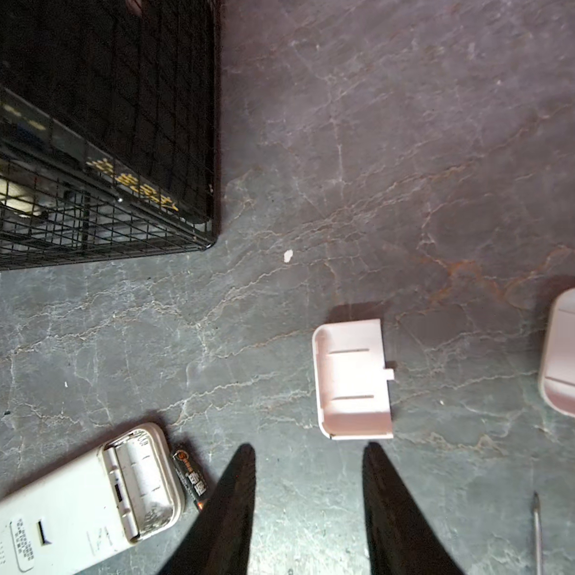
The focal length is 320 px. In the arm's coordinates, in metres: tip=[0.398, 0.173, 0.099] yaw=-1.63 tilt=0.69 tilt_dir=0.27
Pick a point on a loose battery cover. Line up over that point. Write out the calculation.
Loose battery cover: at (351, 381)
Where the gripper would land: (340, 408)
Offset right in the image: about 0.006 m
Offset up in the image: about 0.012 m
Image right, in the arm's axes = (cos(yaw), sin(yaw)) = (cos(-1.63), sin(-1.63)) = (-0.059, -0.998)
Image up, in the arm's axes = (-sin(yaw), cos(yaw)) = (0.998, -0.059)
Move = offset right * image right + offset up * image up = 0.006 * (-0.059, -0.998) + 0.012 * (0.998, -0.059) = (0.012, -0.007) m
New position = tip + move = (0.398, 0.173) + (0.012, -0.007) = (0.410, 0.166) m
Distance to move = sqrt(0.012^2 + (-0.007)^2) = 0.014 m
Lined up already (within 0.02 m)? 0.014 < 0.02, so yes
